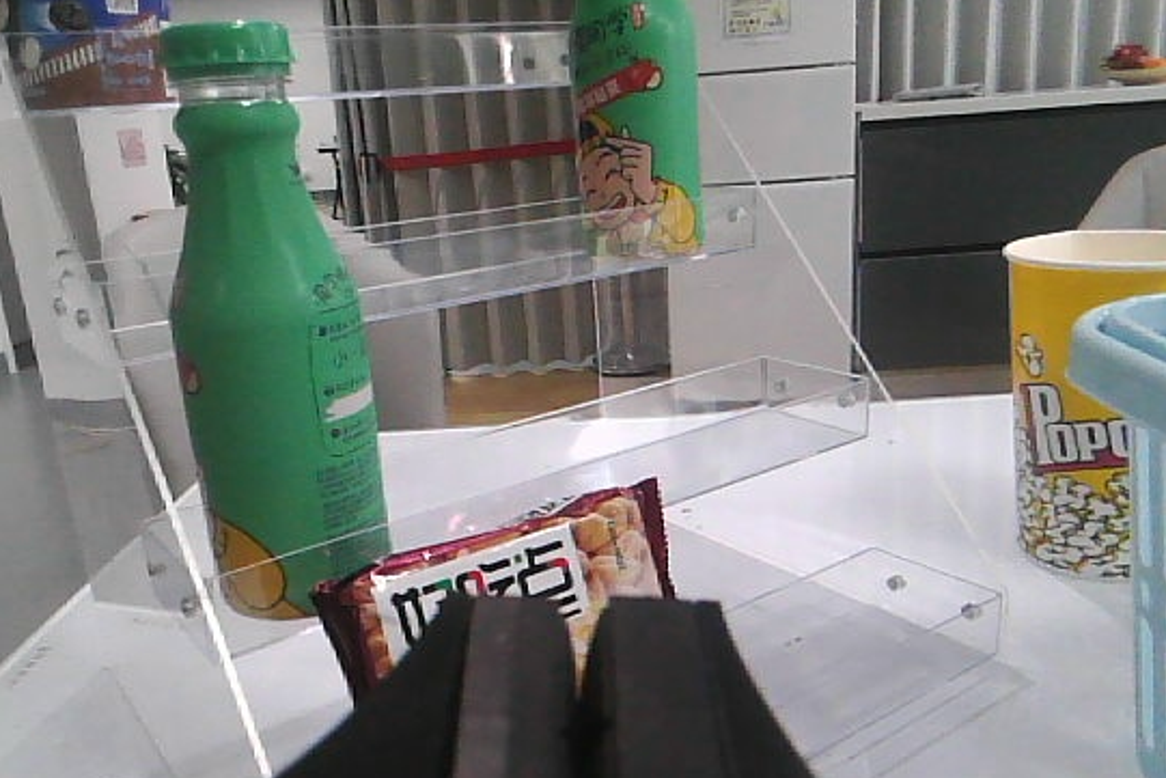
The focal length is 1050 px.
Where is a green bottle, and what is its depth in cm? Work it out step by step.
Pixel: (270, 330)
Edges: (170, 332), (359, 300)
Apparent span = √((359 - 170)² + (332 - 300)²) = 192 px
Physical span ≈ 6.4 cm
Distance from the camera = focal length × physical span / apparent span = 1050 × 6.4 / 192 = 35.0 cm
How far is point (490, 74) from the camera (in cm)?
55.1
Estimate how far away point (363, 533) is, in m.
0.38
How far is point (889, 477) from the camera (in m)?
0.76
